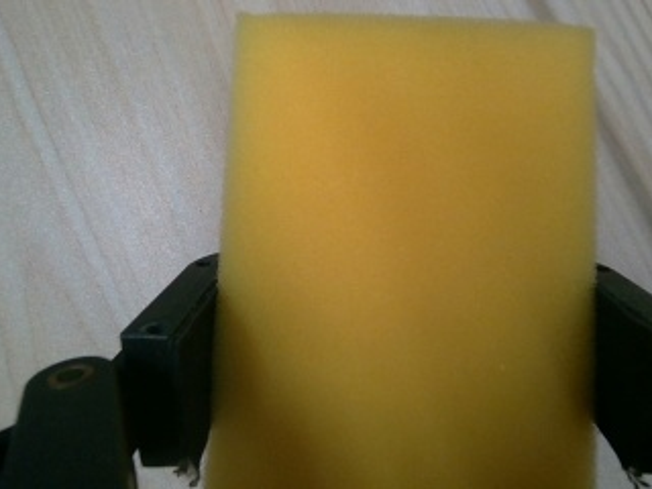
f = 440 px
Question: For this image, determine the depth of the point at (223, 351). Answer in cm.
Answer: It's 7.9 centimetres away.

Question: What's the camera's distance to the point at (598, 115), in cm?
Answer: The depth is 11.1 centimetres.

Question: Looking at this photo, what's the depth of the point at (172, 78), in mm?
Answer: Maybe 118 millimetres.

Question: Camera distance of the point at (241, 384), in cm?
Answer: Looks like 7.8 centimetres.

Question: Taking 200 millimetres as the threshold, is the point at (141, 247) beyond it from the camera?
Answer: Nope

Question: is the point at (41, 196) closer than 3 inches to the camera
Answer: Nope

